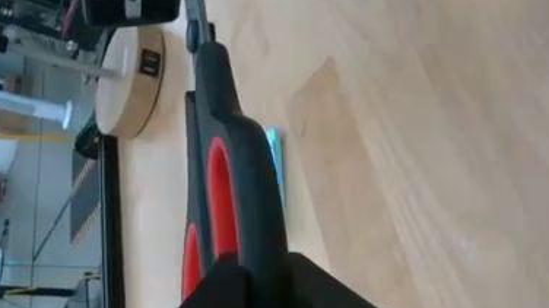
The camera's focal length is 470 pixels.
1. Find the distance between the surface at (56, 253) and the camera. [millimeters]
3976
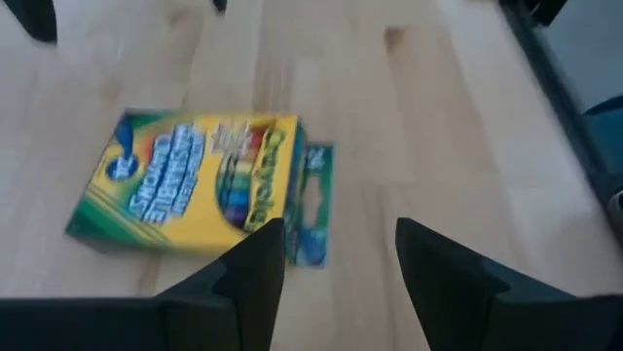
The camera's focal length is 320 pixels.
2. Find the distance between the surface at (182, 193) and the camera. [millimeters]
144
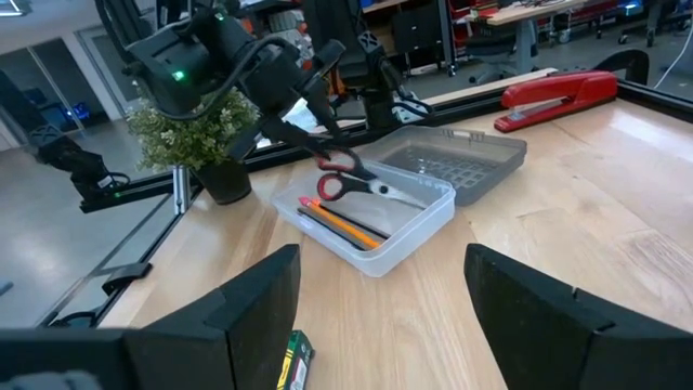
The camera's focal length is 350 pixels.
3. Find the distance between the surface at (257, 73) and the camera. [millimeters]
338
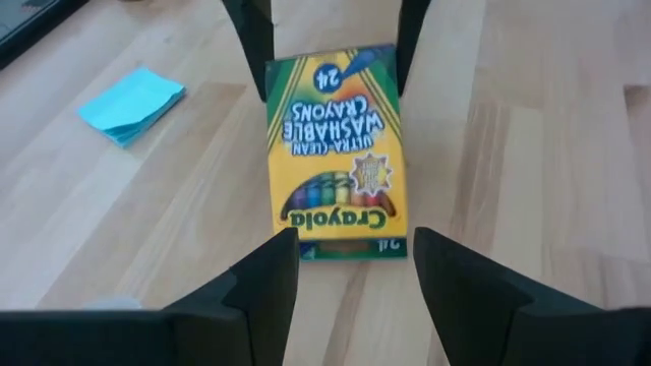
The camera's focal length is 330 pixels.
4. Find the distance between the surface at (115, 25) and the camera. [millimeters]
414
